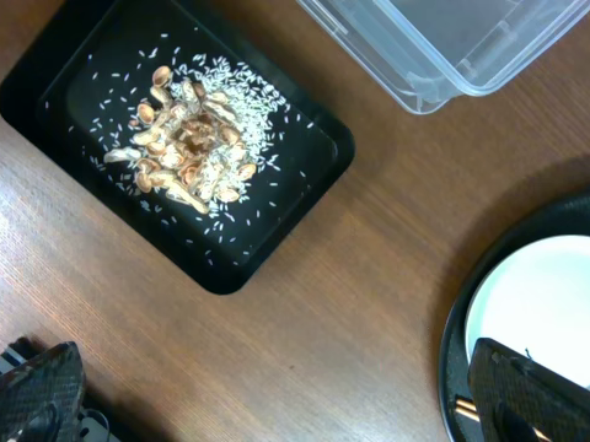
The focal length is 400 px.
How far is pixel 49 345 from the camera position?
1.275 ft

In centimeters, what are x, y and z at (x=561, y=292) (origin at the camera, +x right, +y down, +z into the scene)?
(25.3, 6.8, 38.6)

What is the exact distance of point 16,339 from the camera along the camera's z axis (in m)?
0.387

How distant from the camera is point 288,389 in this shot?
40.2 centimetres

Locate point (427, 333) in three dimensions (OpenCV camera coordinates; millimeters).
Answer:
(131, 112, 401)

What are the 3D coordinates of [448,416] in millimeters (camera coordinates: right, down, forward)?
(152, 195, 399)

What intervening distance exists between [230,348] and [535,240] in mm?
314

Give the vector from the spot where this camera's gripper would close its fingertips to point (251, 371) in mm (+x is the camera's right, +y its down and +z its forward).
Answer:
(-39, 117, 303)

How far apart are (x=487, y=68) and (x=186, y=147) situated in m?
0.287

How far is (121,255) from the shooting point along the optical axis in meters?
0.383

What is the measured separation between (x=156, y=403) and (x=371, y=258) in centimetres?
26.2

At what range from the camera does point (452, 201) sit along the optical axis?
39.0cm

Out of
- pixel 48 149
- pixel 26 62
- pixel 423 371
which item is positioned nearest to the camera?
pixel 26 62

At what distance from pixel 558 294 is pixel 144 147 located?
416 mm

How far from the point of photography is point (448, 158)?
1.267ft

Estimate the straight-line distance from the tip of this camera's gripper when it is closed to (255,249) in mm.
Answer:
292

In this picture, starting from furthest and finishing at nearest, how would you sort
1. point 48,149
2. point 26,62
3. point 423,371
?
point 423,371
point 48,149
point 26,62

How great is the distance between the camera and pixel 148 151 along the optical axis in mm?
369

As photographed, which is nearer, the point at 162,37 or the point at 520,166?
the point at 162,37

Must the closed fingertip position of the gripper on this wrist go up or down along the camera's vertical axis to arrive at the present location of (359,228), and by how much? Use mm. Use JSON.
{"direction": "up", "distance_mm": 26}

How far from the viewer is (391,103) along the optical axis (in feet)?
1.245

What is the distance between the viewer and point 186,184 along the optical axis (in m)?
0.373

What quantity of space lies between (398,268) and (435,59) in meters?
0.197

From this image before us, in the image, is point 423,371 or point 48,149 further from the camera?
point 423,371

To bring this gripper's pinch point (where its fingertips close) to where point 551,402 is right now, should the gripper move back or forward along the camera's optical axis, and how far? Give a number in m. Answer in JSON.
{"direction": "back", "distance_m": 0.026}

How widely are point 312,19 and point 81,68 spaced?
0.219m

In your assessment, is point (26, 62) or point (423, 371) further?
point (423, 371)
